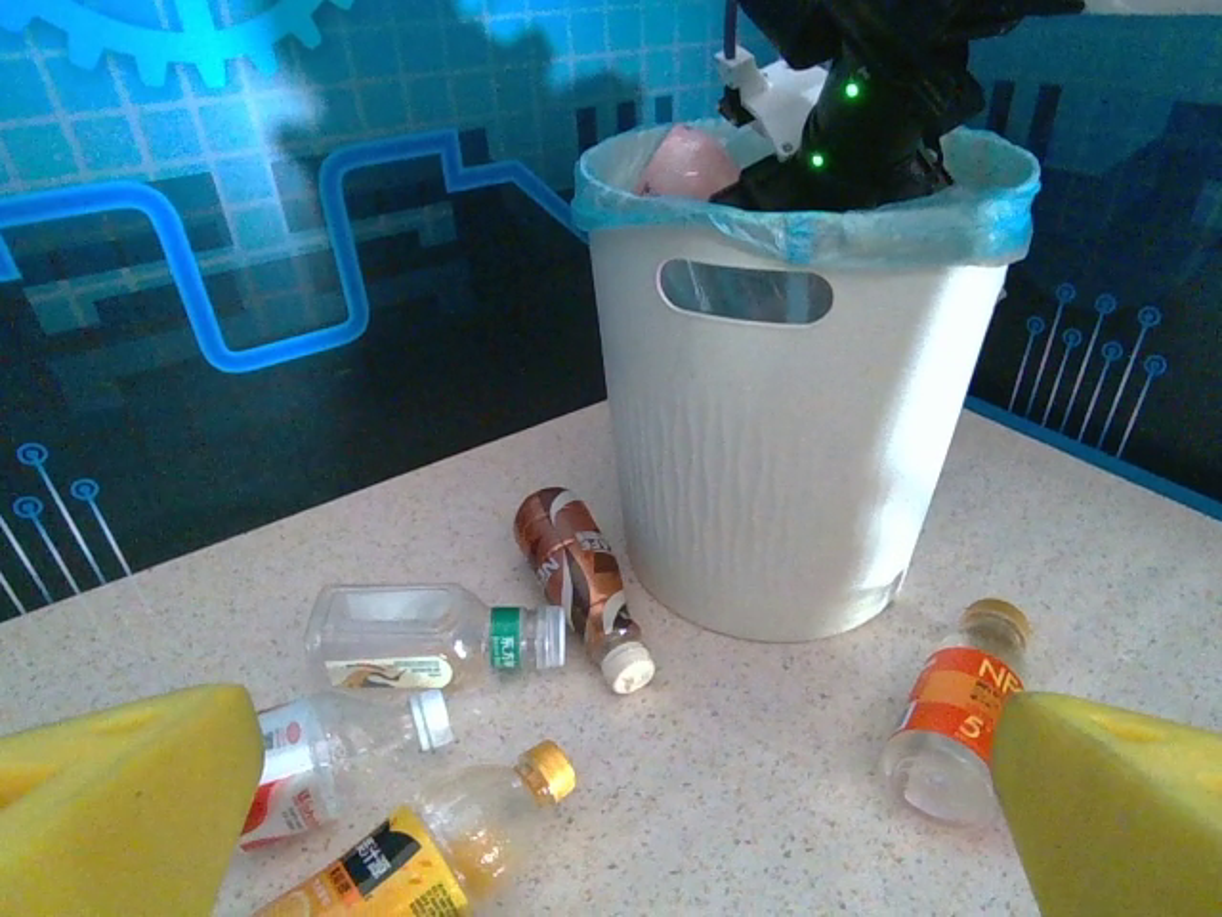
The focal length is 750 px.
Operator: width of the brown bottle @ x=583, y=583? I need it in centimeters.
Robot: about 4.6 cm
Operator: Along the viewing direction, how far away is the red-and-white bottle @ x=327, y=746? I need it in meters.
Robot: about 0.397 m
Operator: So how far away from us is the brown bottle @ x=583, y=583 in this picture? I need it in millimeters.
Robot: about 508 mm
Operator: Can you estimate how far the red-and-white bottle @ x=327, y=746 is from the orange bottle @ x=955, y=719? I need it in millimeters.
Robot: about 333 mm
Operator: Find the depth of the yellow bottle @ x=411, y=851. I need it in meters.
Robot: about 0.340 m
